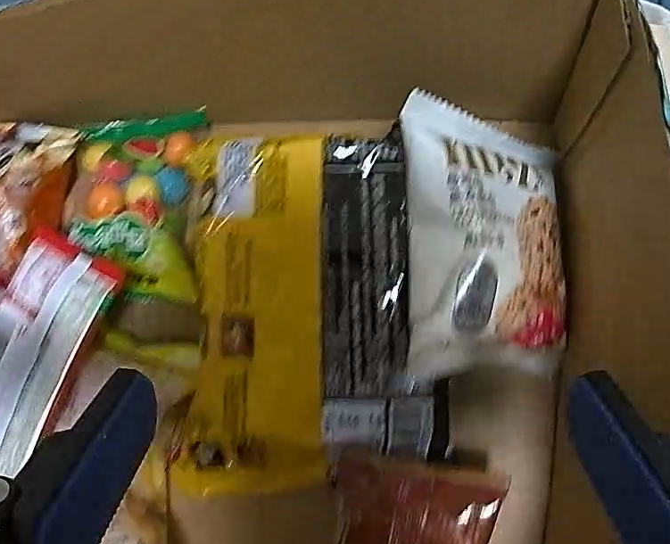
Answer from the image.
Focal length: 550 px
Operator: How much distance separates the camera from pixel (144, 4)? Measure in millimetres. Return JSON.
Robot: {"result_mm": 143}
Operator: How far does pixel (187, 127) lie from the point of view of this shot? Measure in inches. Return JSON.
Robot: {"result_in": 8.2}
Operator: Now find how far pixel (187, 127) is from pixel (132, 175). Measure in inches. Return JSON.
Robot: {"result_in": 1.1}
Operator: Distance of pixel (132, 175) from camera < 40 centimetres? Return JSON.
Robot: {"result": true}
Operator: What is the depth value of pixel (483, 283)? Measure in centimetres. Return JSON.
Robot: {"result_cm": 15.3}
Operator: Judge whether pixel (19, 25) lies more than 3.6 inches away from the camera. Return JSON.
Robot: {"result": true}
